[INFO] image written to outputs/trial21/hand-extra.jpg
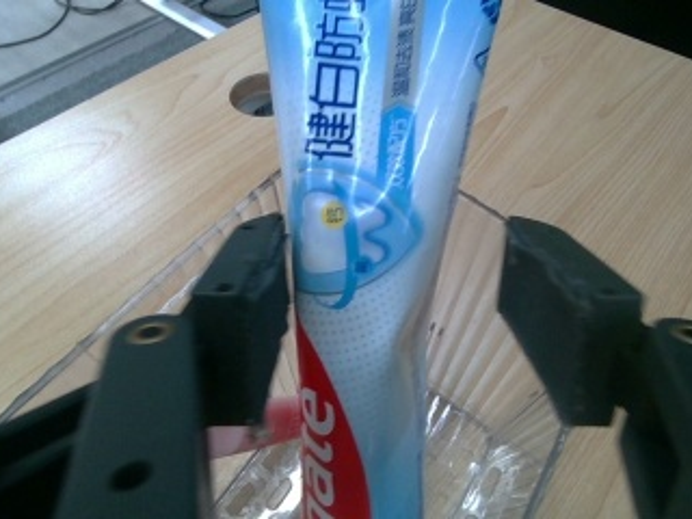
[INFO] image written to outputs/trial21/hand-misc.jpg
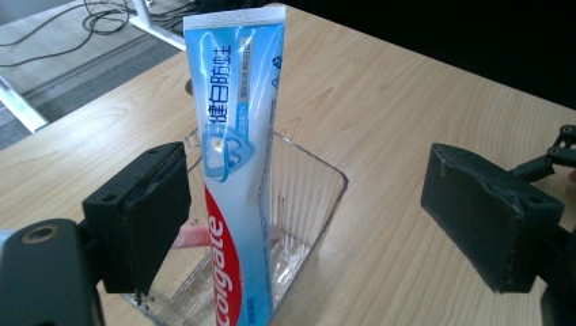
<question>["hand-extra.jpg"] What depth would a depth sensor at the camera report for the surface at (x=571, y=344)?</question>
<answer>I'd estimate 7.8cm.</answer>
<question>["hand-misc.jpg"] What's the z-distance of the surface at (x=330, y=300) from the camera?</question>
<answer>Estimated at 22.3cm.</answer>
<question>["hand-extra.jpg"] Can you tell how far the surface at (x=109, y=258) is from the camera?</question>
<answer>Close to 24.3cm.</answer>
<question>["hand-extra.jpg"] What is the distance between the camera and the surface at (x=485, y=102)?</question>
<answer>Depth: 31.6cm.</answer>
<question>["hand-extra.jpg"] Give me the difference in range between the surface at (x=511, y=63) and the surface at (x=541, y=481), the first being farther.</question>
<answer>About 23.9cm.</answer>
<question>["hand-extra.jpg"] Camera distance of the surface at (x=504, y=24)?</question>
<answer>Close to 37.4cm.</answer>
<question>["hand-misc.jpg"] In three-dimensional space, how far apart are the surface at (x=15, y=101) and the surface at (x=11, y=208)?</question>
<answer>Somewhere around 127.1cm.</answer>
